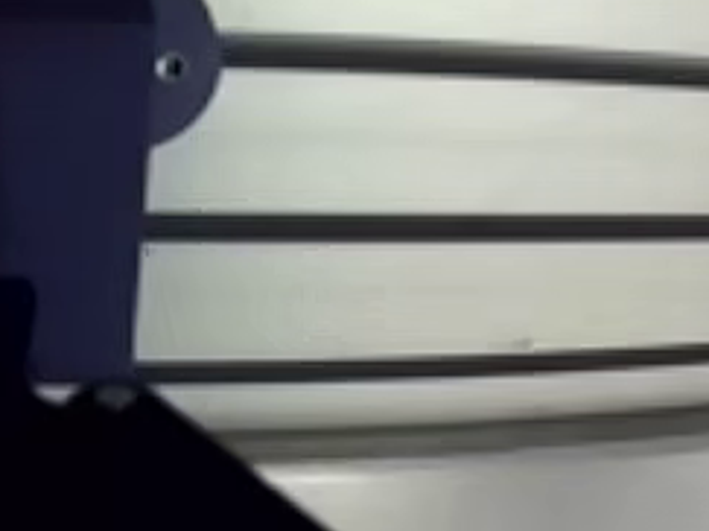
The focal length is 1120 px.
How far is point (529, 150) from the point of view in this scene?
29.5 cm

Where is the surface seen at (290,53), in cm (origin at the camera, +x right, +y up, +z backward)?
(-1.5, 5.1, -26.7)

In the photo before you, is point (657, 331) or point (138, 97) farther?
point (657, 331)

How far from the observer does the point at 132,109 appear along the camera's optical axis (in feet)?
0.60

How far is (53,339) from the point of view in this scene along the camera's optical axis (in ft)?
0.68

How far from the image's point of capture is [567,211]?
0.31 metres

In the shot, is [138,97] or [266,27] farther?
[266,27]

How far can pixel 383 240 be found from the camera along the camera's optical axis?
0.993 feet

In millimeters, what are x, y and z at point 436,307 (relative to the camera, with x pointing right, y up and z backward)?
(23, -12, -321)

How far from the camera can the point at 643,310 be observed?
0.34 metres

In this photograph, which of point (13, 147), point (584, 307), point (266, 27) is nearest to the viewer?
point (13, 147)

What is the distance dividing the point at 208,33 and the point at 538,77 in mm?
90

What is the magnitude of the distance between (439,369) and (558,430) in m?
0.05

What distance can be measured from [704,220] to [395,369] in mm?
105

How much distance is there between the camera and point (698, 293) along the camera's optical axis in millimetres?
345

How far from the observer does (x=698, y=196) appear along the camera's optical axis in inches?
12.61

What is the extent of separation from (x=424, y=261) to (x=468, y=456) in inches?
2.98

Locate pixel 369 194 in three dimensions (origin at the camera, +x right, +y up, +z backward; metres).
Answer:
(0.004, 0.018, -0.291)

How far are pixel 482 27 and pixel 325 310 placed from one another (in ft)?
0.30

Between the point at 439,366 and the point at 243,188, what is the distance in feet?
0.30

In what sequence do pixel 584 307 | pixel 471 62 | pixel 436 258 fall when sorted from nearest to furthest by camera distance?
pixel 471 62 < pixel 436 258 < pixel 584 307

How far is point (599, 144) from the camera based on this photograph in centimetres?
30.0

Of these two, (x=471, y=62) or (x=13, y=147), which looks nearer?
(x=13, y=147)
